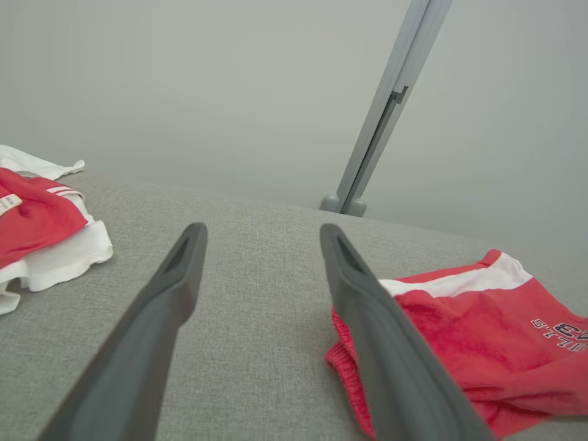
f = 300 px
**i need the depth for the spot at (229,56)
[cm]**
I'd say 52.4 cm.

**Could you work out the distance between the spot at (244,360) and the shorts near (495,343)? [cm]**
About 17.2 cm, straight-line.

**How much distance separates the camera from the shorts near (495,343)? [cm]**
The depth is 21.0 cm.

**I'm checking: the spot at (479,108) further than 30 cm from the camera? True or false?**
true

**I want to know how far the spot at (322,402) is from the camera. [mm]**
Around 196 mm.

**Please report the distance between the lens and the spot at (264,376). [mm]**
Around 199 mm.

